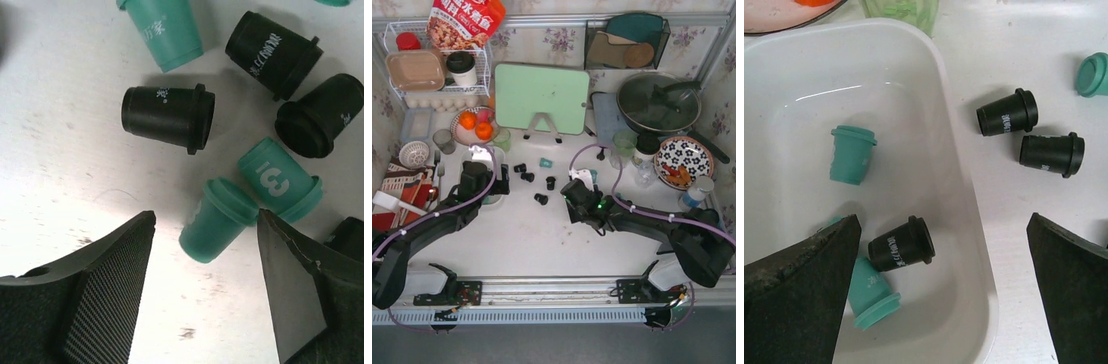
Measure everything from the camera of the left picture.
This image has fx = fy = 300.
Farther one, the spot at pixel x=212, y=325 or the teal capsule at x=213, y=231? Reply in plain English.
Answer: Of the spot at pixel x=212, y=325 and the teal capsule at x=213, y=231, the more remote from the camera is the spot at pixel x=212, y=325.
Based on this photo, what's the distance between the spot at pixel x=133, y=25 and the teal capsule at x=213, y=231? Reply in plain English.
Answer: The 3D distance between the spot at pixel x=133, y=25 and the teal capsule at x=213, y=231 comes to 0.120 metres.
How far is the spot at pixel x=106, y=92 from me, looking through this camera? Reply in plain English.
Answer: The spot at pixel x=106, y=92 lies at roughly 0.170 metres from the camera.
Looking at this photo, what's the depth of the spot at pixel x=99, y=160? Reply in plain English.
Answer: The spot at pixel x=99, y=160 lies at roughly 0.177 metres from the camera.
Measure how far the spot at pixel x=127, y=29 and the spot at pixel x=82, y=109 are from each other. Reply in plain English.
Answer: Measured in 3D, the distance from the spot at pixel x=127, y=29 to the spot at pixel x=82, y=109 is 0.050 metres.
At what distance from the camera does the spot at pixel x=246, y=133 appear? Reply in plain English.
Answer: The range from the camera to the spot at pixel x=246, y=133 is 0.175 metres.
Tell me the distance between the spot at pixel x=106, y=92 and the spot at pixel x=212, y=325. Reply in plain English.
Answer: The segment joining the spot at pixel x=106, y=92 and the spot at pixel x=212, y=325 has a length of 0.163 metres.
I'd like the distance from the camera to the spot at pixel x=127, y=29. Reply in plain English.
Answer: The estimated depth of the spot at pixel x=127, y=29 from the camera is 0.164 metres.
